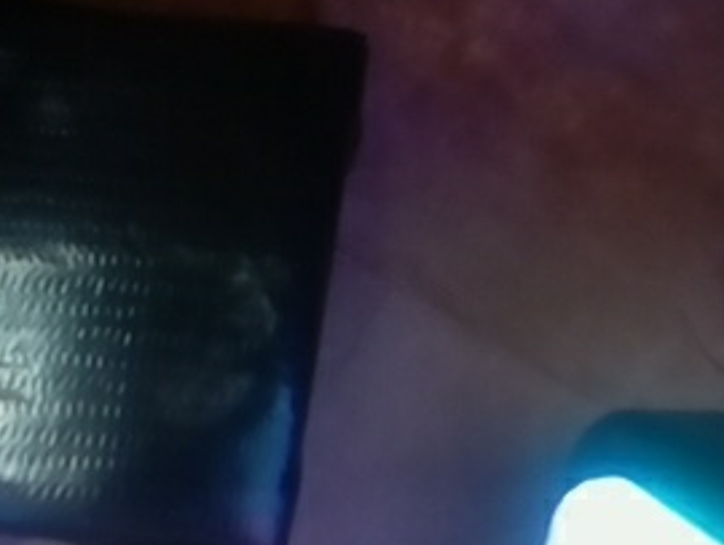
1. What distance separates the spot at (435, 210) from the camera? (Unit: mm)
around 96 mm
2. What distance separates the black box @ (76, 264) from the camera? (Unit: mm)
around 71 mm
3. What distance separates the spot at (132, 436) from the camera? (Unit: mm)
around 71 mm
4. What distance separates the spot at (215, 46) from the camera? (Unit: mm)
around 75 mm
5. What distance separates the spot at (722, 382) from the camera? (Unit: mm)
around 98 mm
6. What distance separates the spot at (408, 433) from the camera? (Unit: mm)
around 93 mm
